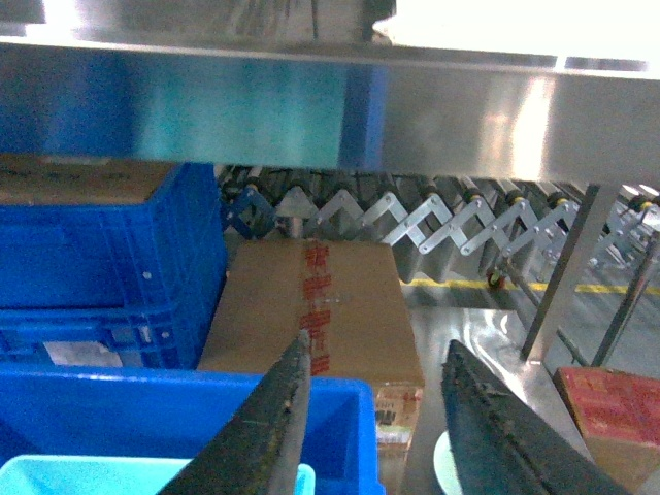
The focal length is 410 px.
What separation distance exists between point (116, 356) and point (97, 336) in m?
0.057

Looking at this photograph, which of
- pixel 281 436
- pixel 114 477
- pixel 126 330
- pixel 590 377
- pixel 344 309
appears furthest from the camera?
pixel 590 377

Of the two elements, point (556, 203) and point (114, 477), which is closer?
point (114, 477)

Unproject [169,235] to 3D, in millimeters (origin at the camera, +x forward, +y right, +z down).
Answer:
(584, -235, -28)

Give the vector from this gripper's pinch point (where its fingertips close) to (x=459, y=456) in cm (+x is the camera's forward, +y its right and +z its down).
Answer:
(-1.3, 1.7, 2.0)

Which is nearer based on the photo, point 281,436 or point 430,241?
point 281,436

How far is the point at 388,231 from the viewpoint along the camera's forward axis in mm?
1092

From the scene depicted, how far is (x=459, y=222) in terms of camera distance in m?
1.064

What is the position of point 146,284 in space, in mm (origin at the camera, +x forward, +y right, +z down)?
(573, -262, 40)

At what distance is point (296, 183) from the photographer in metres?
1.051

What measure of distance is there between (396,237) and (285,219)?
293mm

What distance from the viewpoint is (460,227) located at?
1.095 metres

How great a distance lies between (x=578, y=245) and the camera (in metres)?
0.799

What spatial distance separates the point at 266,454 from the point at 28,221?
0.580 meters

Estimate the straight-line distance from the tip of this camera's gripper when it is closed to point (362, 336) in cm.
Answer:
67.5

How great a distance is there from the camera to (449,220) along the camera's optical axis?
41.78 inches

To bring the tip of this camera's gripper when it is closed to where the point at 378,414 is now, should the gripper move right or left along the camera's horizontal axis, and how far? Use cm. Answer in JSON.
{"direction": "right", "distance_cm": 6.3}

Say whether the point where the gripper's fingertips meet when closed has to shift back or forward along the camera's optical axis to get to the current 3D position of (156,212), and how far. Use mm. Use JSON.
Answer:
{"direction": "forward", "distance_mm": 437}

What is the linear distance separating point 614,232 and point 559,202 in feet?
0.573

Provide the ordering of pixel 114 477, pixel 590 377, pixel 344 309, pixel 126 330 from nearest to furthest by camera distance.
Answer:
pixel 114 477 → pixel 126 330 → pixel 344 309 → pixel 590 377

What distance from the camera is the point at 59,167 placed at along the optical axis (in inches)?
24.39

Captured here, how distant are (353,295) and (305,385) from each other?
78.1 centimetres

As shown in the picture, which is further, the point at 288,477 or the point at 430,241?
the point at 430,241

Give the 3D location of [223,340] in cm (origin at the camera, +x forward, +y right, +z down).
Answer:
(73.7, -20.1, 15.3)

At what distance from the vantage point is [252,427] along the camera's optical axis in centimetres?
6.9

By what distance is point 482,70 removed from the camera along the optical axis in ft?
0.822

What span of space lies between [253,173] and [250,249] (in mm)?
229
